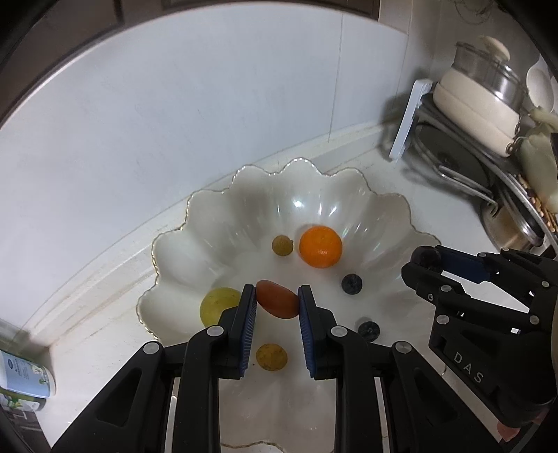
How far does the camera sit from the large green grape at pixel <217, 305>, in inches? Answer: 6.5 inches
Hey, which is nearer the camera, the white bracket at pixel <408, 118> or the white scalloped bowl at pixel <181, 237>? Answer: The white scalloped bowl
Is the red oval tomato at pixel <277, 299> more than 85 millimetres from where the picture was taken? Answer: Yes
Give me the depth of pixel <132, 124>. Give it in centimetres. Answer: 12.5 centimetres
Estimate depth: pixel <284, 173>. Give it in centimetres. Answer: 23.4 centimetres
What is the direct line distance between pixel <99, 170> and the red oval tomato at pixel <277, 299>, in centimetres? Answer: 17.5 centimetres
